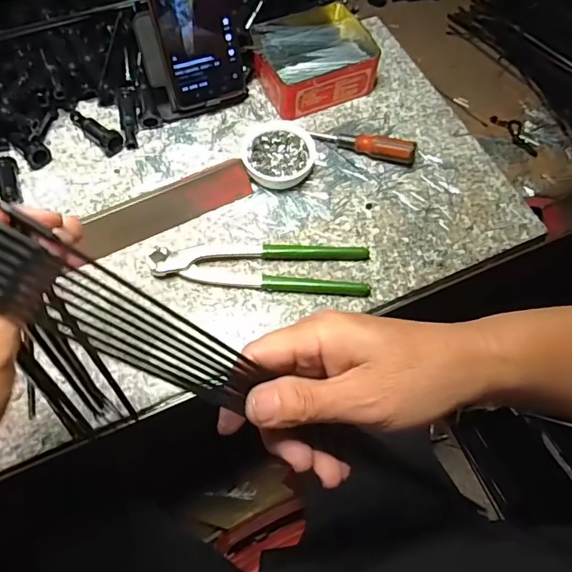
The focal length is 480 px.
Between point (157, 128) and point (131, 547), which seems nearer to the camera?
point (131, 547)

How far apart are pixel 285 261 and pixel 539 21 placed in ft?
1.48

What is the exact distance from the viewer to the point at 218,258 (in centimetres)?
45.2

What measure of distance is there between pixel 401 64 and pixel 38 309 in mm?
535

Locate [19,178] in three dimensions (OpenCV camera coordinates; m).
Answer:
(-0.272, -0.110, 0.488)

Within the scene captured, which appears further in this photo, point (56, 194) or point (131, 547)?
point (56, 194)

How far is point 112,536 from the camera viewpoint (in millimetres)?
427

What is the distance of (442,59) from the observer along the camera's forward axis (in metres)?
0.62

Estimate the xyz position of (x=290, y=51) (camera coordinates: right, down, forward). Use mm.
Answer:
(5, -262, 534)

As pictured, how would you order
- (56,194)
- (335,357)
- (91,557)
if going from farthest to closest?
(56,194)
(91,557)
(335,357)

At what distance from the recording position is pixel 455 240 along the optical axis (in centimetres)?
47.2

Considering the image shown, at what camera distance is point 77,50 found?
50.5 centimetres

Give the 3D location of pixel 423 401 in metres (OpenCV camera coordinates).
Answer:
(0.062, 0.052, 0.216)

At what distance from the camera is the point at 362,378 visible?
21.9cm

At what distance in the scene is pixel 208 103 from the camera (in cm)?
51.7

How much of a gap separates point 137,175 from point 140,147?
3.8 cm

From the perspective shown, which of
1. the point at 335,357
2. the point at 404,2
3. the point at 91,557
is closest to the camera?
the point at 335,357

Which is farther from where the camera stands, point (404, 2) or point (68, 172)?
point (404, 2)

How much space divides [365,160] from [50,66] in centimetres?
34.2

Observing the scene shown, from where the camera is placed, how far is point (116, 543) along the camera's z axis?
42.7 cm

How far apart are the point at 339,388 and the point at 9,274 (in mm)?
145

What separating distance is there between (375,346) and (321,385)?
31mm

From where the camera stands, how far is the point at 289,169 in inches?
18.96
